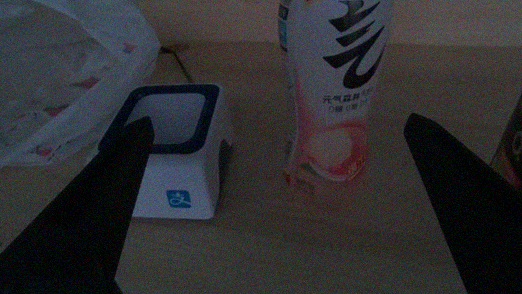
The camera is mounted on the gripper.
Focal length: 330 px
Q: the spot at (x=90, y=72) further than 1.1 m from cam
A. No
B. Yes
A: A. No
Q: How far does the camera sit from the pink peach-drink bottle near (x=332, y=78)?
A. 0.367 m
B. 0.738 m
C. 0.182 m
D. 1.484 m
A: C. 0.182 m
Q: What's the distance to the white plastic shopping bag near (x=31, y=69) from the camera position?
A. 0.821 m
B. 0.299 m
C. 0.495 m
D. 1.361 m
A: C. 0.495 m
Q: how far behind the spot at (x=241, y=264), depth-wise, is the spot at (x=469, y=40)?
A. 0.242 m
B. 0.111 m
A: A. 0.242 m
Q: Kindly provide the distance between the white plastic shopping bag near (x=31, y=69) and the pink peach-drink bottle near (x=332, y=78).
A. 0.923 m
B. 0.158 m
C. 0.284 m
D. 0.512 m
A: D. 0.512 m
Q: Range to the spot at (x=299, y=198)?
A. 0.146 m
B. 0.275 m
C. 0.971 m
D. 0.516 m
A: B. 0.275 m
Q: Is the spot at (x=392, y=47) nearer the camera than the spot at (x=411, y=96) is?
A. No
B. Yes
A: A. No
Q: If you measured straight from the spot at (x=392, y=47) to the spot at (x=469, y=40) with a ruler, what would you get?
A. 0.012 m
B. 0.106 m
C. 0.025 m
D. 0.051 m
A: B. 0.106 m
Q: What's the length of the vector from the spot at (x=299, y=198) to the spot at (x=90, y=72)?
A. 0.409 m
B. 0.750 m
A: A. 0.409 m
